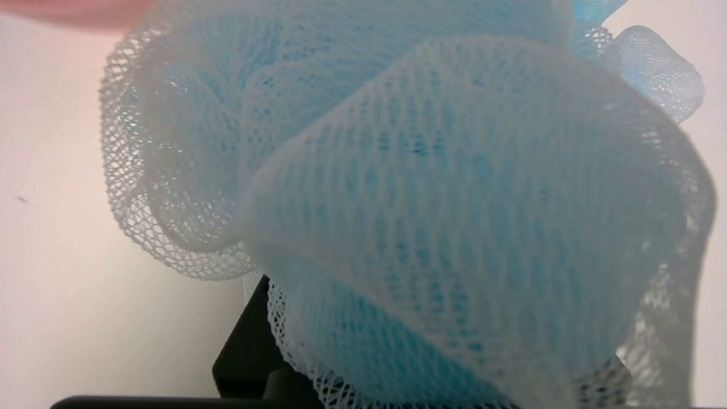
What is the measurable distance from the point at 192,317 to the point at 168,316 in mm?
14

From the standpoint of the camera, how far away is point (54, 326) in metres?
0.208

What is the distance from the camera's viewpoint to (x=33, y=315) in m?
0.208

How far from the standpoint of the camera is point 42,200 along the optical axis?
8.17 inches

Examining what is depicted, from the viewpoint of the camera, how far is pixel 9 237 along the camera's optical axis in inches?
8.14

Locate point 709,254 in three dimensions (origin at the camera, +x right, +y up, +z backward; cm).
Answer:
(21.5, -3.0, -22.9)

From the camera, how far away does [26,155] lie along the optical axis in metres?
0.207

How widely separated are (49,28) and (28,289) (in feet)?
0.487

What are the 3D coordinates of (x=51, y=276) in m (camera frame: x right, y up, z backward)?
(-0.180, -0.040, -0.208)

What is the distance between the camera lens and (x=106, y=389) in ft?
0.690

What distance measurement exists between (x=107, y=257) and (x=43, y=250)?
3.6cm

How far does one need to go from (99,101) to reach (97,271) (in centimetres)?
9.7

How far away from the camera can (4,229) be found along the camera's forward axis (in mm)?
207

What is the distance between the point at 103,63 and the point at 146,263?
0.117m

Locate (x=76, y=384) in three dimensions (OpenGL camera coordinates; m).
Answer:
(-0.166, -0.102, -0.210)

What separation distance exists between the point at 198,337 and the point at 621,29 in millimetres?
313

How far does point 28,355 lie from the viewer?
0.682ft

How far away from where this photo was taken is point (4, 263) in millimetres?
207
